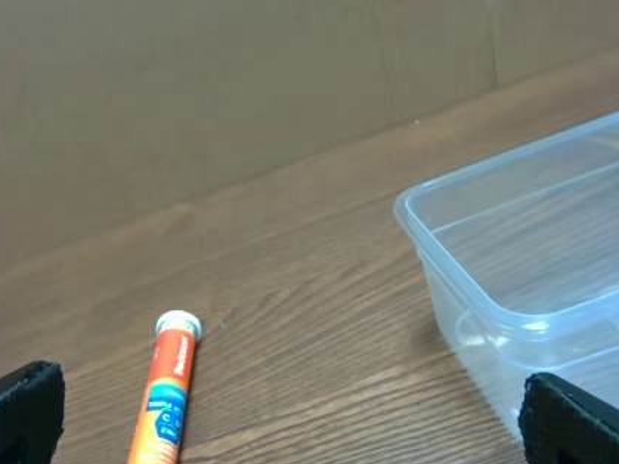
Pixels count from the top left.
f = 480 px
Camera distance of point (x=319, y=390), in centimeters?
Estimated at 30.9 cm.
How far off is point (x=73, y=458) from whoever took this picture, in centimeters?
Its depth is about 31.4 cm.
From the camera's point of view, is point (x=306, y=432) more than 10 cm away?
yes
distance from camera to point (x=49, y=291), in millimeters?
Roughly 515 mm from the viewpoint.
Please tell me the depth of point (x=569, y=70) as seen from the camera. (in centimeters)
63.3 cm or so.
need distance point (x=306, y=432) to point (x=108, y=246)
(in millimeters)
Roughly 385 mm.
